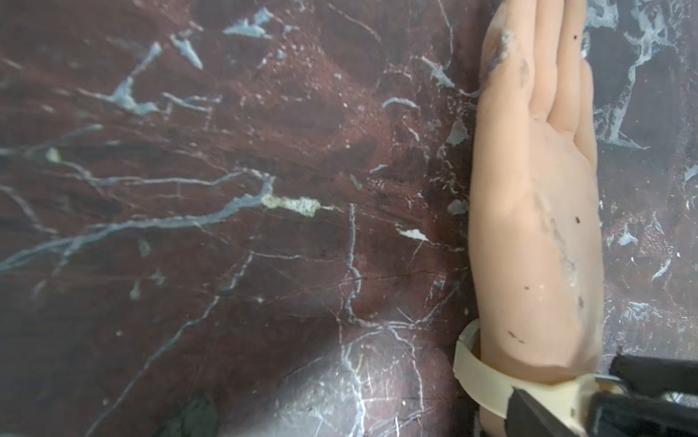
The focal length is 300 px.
Operator: Judge whether point column 376, row 407 lies more than 30 cm away from the camera. Return a boolean.
Robot: False
Operator: What's the range from the camera to point column 139, row 419 in cm? Just the number.
Robot: 8.9
Operator: For the log: distance between point column 285, row 79 and point column 327, row 121 in cm? Just the number.
Robot: 1.9
Operator: Point column 327, row 121 — depth in cm? Just the number.
Robot: 11.3
Operator: What is the Euclidean distance between point column 37, row 169 and point column 537, row 181 in cm? Just the number.
Robot: 15.3
Operator: Any idea how far point column 139, row 419 is from point column 376, row 407 in cm? Just the number.
Robot: 8.4
Operator: Which one is closer to the lens, point column 37, row 169 or point column 285, row 79, in this image?
Robot: point column 37, row 169
Operator: How far does the camera sit from point column 537, row 181 in cm? Just the number.
Robot: 10.7
